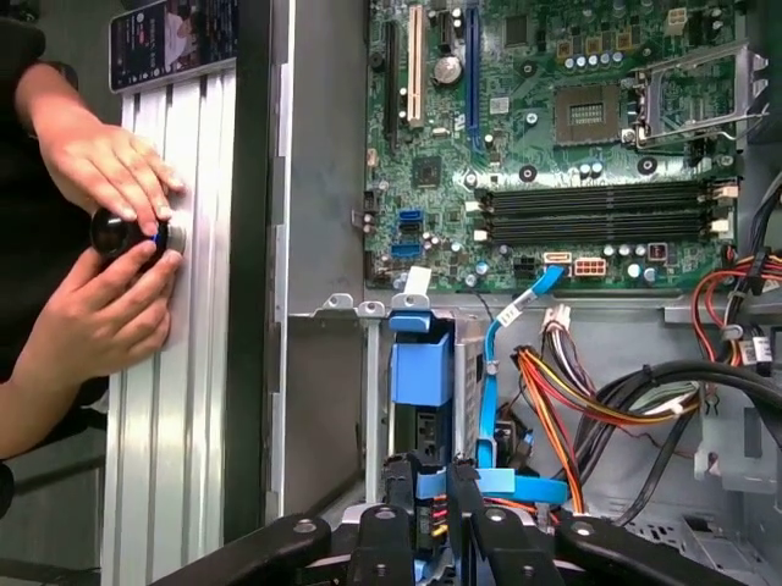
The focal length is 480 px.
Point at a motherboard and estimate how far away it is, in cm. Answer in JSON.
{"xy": [544, 133], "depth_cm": 33.7}
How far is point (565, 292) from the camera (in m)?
0.335
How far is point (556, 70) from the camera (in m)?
0.337
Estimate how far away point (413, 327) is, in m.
0.209
